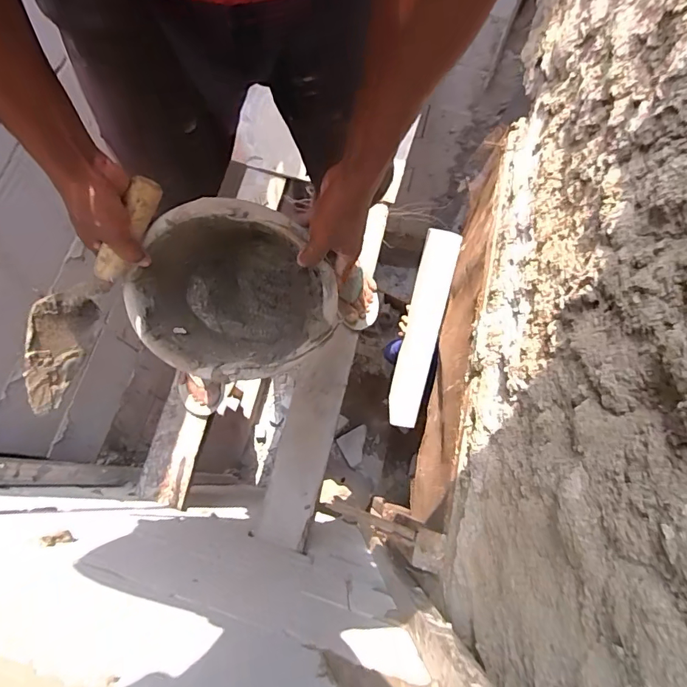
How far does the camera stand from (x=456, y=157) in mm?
2217

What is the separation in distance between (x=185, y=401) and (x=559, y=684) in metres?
0.886

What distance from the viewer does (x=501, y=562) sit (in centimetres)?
55.1

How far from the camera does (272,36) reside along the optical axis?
0.505 meters

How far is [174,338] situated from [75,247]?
18.81 inches

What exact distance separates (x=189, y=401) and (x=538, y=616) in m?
0.836

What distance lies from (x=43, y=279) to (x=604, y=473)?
91.4 centimetres

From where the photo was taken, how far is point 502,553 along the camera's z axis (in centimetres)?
55.2

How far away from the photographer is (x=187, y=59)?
1.655 feet

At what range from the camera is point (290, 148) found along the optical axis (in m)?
1.235

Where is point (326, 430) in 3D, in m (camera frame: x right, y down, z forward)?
(-0.039, 0.204, 1.066)

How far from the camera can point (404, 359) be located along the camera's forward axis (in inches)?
57.48

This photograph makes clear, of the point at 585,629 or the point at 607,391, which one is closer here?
the point at 585,629

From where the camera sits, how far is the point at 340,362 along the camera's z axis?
3.582 ft

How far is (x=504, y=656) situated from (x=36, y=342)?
635mm

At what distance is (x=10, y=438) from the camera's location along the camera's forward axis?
86.2cm

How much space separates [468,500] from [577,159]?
52.8cm

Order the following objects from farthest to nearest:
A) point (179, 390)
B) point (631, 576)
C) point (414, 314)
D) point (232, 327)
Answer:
point (414, 314), point (179, 390), point (232, 327), point (631, 576)

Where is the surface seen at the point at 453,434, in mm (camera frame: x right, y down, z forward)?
(210, 175, 864)

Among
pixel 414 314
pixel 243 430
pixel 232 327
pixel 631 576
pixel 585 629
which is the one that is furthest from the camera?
pixel 243 430

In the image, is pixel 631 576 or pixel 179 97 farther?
pixel 179 97

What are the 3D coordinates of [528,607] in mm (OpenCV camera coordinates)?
(187, 267, 457)

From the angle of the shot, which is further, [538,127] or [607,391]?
[538,127]
